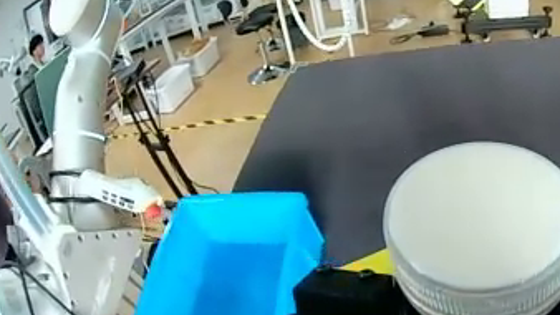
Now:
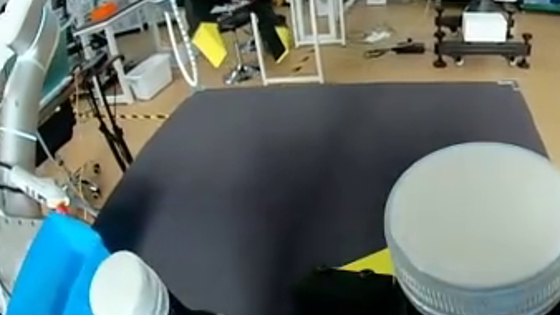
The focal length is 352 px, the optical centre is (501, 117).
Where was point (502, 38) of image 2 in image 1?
[525, 13]
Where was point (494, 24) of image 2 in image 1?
[516, 0]
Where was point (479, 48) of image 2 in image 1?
[504, 24]
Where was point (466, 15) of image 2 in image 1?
out of view
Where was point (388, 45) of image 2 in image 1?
[412, 30]
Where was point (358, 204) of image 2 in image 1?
[545, 125]
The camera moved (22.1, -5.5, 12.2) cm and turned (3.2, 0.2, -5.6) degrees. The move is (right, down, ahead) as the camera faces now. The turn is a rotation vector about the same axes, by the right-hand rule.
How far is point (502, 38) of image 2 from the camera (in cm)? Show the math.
In image 1: (525, 13)
Lens distortion: small
Corrected for the turn = (525, 13) rotated by (-3.2, -0.2, 5.6) degrees = (532, 37)
Disparity in x = 532 - 502 = 30 px
Pixels from centre = 532 - 501 = 31 px
Depth = (focal length × move right - pixels from centre × move ahead) / disparity = (352 × 22.1 - 31 × 12.2) / 30 = (7779.2 - 378.2) / 30 = 7401 / 30 = 246.7 cm
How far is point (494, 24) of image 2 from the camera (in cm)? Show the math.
In image 1: (516, 0)
Lens distortion: too large to triangulate
Depth by eye ≈ 238.7 cm
